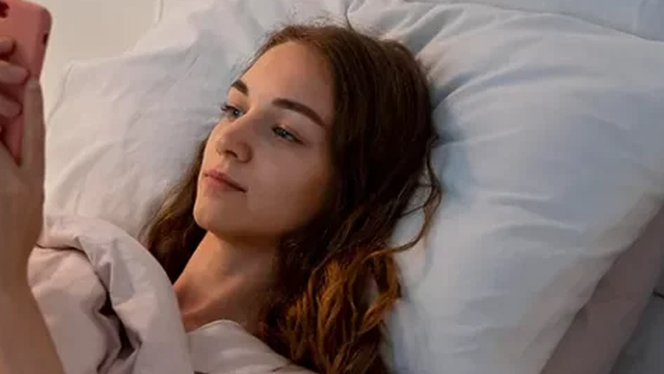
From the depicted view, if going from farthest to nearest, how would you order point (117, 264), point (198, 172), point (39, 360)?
point (198, 172), point (117, 264), point (39, 360)

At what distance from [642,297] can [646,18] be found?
0.27 metres

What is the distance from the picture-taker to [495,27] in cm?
109

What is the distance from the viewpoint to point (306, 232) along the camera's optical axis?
110 cm

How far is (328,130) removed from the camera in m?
1.07

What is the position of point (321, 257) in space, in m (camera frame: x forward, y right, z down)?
(1.07, -0.01, 0.07)

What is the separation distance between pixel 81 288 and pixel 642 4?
1.94ft

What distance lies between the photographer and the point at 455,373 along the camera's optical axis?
96cm

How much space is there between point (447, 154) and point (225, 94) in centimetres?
30

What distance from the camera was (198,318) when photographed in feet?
3.54

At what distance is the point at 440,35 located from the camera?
114 centimetres

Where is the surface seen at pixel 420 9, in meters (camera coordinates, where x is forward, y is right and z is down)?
(1.17, 0.09, -0.19)

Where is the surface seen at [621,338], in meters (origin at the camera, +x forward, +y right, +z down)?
(1.06, 0.28, 0.15)

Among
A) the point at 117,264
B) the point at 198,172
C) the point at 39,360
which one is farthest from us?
the point at 198,172

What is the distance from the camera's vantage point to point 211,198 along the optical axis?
1050 millimetres

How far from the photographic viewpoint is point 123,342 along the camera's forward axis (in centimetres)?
100

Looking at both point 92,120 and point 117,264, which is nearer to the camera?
point 117,264

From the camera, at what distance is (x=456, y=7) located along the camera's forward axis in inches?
44.9

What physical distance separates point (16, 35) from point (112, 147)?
0.42 metres

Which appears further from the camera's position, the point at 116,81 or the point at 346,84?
the point at 116,81

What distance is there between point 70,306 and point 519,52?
1.60 feet

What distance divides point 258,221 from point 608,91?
35 cm

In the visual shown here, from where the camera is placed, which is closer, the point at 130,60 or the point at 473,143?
the point at 473,143
